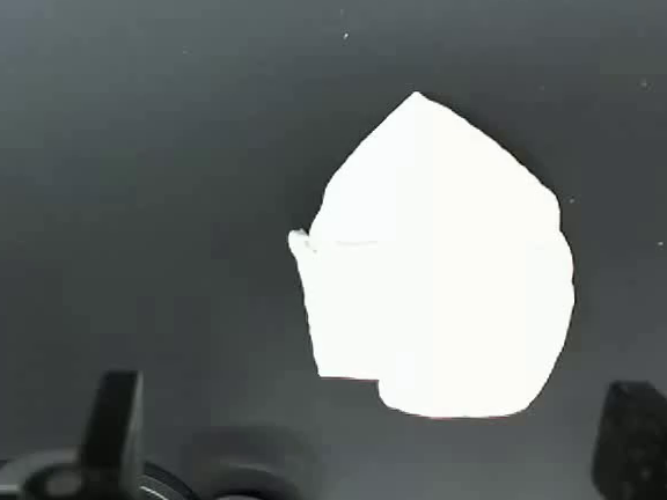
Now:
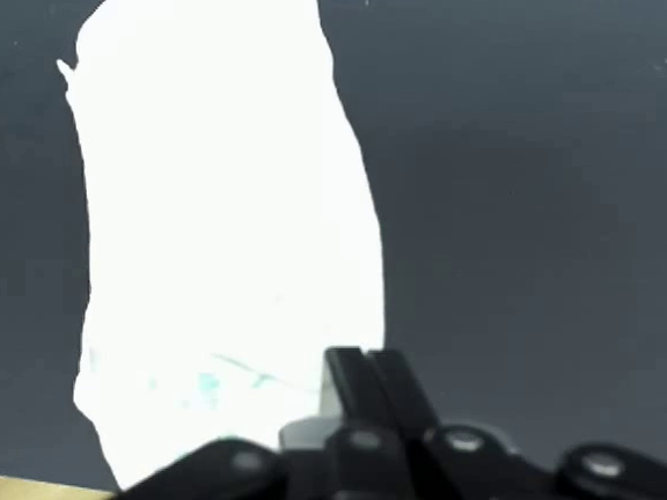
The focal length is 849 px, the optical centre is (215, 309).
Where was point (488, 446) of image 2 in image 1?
on the gripper
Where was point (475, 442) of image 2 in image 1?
on the gripper
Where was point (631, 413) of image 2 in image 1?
out of view
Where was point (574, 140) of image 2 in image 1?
out of view
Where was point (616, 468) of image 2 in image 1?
on the gripper
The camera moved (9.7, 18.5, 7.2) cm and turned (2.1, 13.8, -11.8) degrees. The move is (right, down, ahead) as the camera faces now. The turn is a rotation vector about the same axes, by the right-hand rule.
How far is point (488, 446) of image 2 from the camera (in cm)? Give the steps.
Same point in image 1: it moves with the camera, so can't triangulate
Depth by eye ≈ 12.7 cm
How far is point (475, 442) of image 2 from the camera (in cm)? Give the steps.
Same point in image 1: it moves with the camera, so can't triangulate
Depth by eye ≈ 12.7 cm
